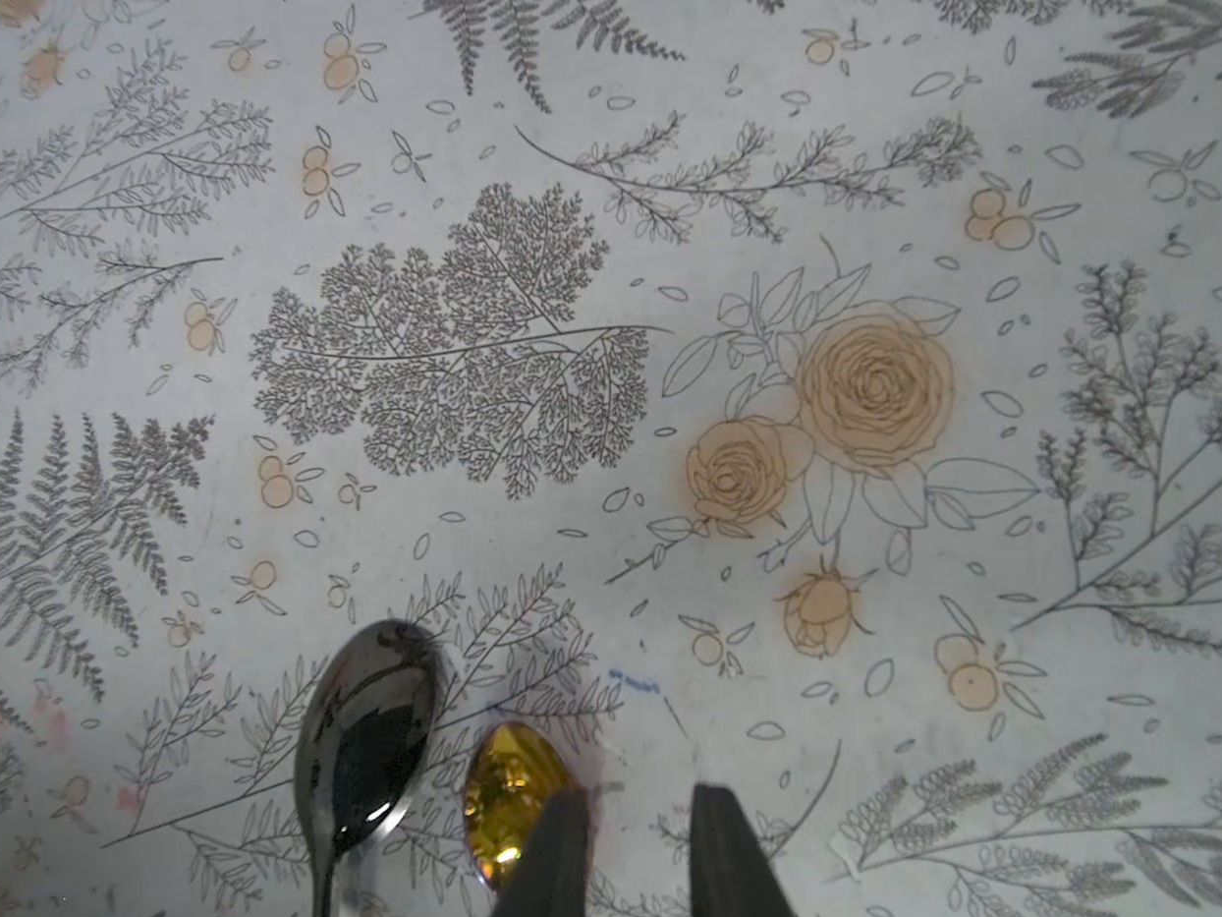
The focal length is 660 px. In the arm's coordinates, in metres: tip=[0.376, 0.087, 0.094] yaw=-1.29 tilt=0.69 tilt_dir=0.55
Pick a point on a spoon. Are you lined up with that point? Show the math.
Spoon: pixel (374, 700)
Going straight down, the gripper lands at: (706, 724)
Error right in the picture ≈ -0.087 m
Error up in the picture ≈ 0.004 m
Picture right, in the arm's axes = (cos(yaw), sin(yaw)) = (cos(-1.29), sin(-1.29)) = (0.277, -0.961)
Picture up, in the arm's axes = (-sin(yaw), cos(yaw)) = (0.961, 0.277)
Move = error right × picture right + error up × picture up = -0.087 × (0.277, -0.961) + 0.004 × (0.961, 0.277) = (-0.020, 0.085) m
Target = tip + move = (0.376, 0.087) + (-0.020, 0.085) = (0.356, 0.172) m
Distance to move = √((-0.020)² + 0.085²) = 0.087 m
Lined up (within 0.02 m)? 0.087 ≥ 0.02, so no
